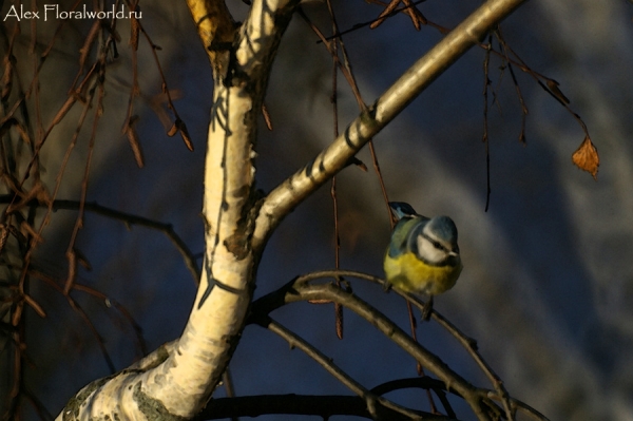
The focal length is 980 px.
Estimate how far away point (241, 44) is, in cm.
57.2
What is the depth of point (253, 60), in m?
0.570
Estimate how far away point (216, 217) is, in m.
0.598
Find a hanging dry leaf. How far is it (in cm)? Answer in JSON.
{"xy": [587, 157], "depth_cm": 64.5}
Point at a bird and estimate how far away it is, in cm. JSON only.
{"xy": [422, 254], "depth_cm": 74.6}
